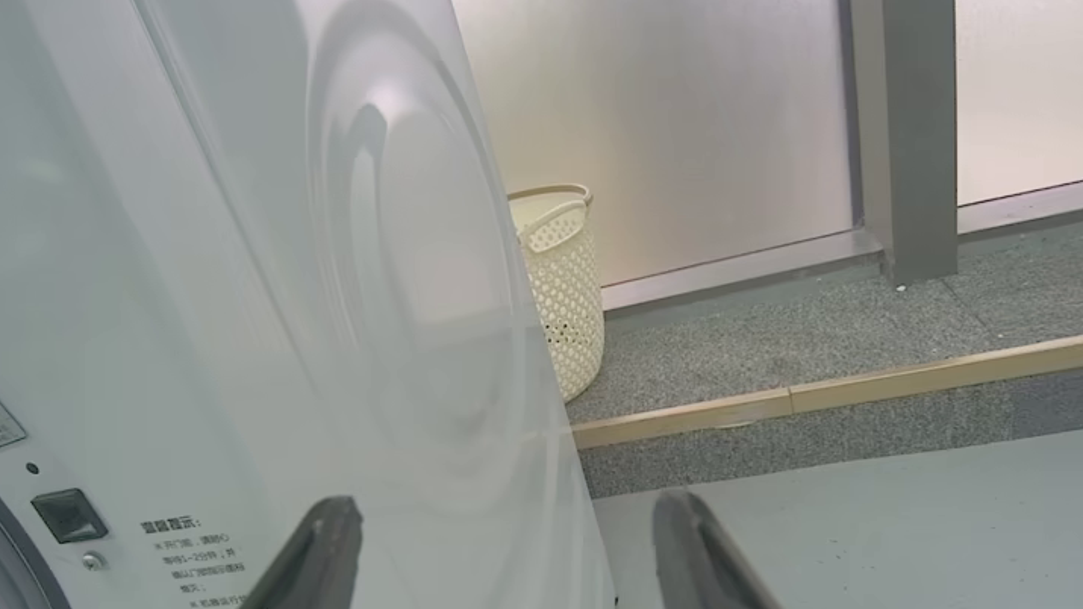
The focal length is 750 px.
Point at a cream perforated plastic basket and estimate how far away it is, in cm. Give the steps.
Position in the image: (547, 209)
Opposite edges: (547, 187), (594, 375)
Size in pixels = √((594 − 547)² + (375 − 187)²) = 194 px
Real size ≈ 25.2 cm
Distance = focal length × real size / size in pixels = 750 × 25.2 / 194 = 97.4 cm
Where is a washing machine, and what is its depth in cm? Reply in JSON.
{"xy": [35, 288], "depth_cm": 21.4}
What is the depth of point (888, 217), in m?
1.00
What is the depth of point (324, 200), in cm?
30.0
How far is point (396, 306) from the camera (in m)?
0.35
